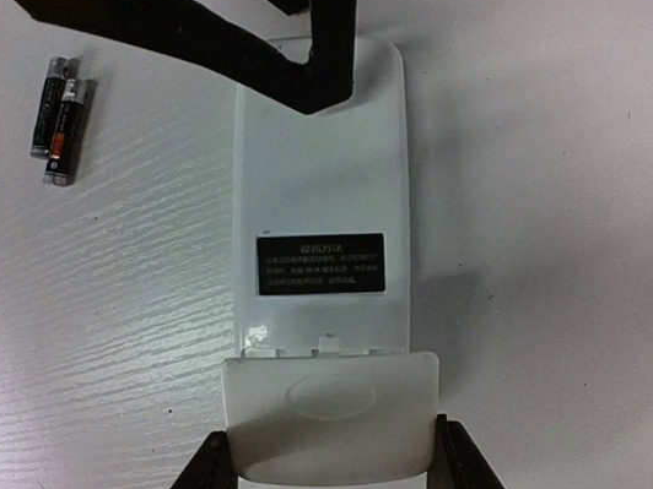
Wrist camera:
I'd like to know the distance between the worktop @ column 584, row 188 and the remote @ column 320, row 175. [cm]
Approximately 10.0 cm
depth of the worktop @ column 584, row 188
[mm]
Approximately 138 mm
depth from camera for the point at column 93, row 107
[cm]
Approximately 14.5 cm
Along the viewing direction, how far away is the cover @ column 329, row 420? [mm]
Approximately 91 mm
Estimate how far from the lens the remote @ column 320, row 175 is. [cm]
Approximately 12.3 cm
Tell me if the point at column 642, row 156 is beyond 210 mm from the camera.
Nope
